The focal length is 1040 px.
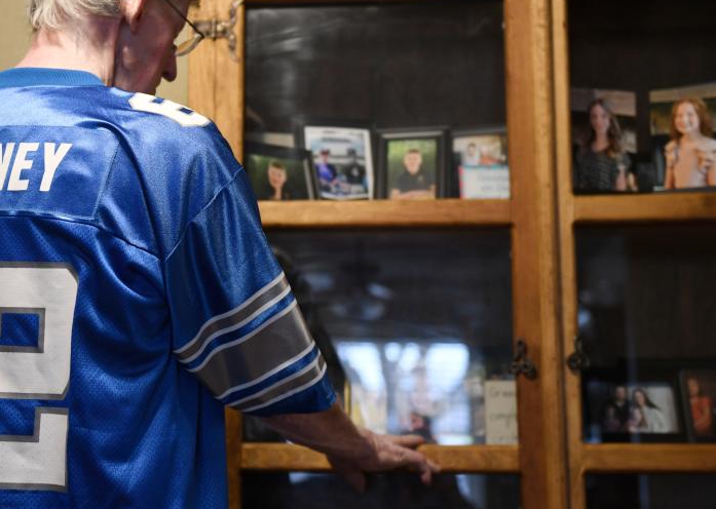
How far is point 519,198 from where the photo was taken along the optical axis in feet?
7.02

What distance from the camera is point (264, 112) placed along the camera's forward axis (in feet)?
7.33

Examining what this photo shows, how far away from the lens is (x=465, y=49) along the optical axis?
2.23 metres

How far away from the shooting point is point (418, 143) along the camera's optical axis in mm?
2232

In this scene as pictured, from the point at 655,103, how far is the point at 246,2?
908mm

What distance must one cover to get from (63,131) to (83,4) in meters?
0.24

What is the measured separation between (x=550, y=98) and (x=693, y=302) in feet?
1.70

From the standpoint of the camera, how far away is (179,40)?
2317 millimetres

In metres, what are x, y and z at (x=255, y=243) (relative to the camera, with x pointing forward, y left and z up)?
(1.37, 0.14, 0.01)

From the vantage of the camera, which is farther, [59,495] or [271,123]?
[271,123]

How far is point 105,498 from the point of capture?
126cm

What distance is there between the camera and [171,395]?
1354 mm

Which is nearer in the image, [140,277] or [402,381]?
[140,277]

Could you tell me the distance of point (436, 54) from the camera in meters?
2.25

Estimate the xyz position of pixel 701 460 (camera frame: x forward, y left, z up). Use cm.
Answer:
(205, -66, -40)

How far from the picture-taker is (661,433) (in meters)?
2.11

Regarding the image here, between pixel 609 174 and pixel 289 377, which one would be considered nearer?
pixel 289 377

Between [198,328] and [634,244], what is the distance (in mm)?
1144

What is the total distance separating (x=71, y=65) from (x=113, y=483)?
574mm

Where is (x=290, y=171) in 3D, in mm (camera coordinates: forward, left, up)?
(2219, 145, 176)

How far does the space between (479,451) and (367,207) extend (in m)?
0.54
